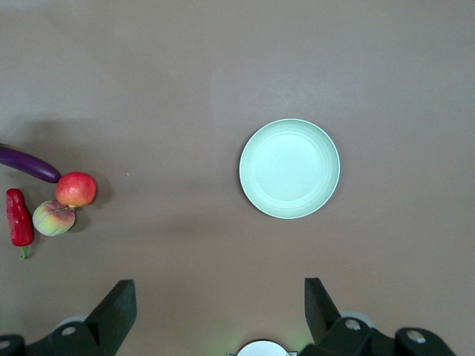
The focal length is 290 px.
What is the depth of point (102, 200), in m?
0.684
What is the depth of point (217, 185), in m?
0.676
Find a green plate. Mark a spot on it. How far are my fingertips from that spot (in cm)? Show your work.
Where the fingertips would meet: at (220, 283), depth ≈ 16.4 cm
Green plate: at (289, 169), depth ≈ 66.3 cm
Ahead = object depth − fingertip depth = 66.3 − 16.4 = 49.9 cm
Right of the fingertips ≈ 12.7 cm
Down from the fingertips ≈ -8.2 cm
Total distance = √(ahead² + right² + down²) = √(49.9² + 12.7² + (-8.2)²) = 52.1 cm
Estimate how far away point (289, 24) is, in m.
0.621
